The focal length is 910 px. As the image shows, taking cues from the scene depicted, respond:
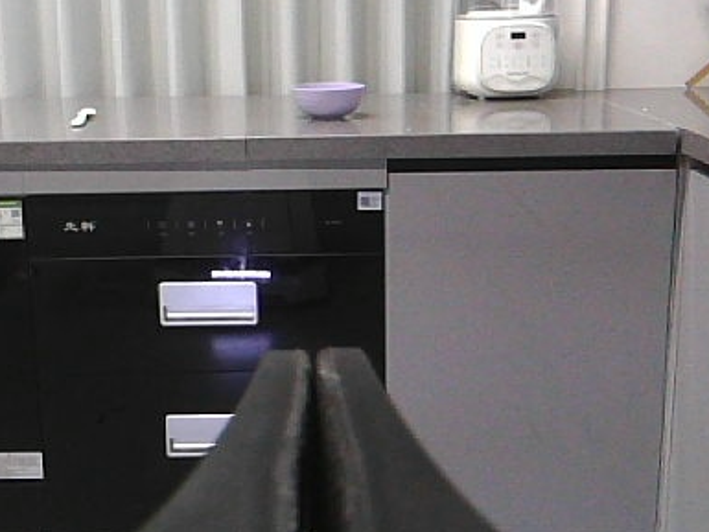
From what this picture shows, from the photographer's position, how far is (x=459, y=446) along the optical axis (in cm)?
161.3

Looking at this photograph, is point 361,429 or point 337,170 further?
point 337,170

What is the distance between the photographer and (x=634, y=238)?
1.50m

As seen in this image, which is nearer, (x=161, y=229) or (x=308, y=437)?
(x=308, y=437)

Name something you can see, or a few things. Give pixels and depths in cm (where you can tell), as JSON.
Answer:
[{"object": "small lavender bowl", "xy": [330, 98], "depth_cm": 156.8}, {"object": "white blender", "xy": [501, 4], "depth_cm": 187.4}, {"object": "pale spoon", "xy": [81, 115]}]

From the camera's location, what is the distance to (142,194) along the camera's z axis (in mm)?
1462

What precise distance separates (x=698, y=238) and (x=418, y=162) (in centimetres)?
43.7

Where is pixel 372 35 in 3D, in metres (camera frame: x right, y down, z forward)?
(0.043, -0.522, 2.040)

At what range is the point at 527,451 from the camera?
161.8cm

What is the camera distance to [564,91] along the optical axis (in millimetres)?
1992

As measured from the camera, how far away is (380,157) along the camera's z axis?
56.87 inches

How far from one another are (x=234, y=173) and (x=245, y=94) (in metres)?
0.62

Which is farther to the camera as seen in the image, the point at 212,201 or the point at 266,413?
the point at 212,201

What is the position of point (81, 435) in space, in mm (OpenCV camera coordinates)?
(-467, 289, 1588)

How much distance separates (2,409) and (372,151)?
767 mm

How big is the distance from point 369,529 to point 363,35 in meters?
2.03

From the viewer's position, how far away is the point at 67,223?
4.837 ft

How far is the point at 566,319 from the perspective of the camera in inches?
60.77
